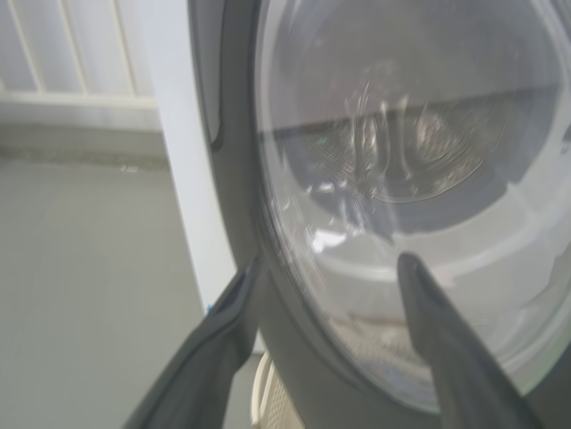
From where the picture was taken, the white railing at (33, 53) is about 40.8 inches away.
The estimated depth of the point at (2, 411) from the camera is 21.8 inches.
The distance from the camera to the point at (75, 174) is 45.4 inches.
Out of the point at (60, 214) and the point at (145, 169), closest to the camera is the point at (60, 214).
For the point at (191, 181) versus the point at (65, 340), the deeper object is the point at (65, 340).
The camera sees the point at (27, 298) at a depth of 29.3 inches.
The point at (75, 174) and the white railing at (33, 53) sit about 14.4 inches from each other.
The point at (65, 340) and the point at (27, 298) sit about 6.4 inches from each other.
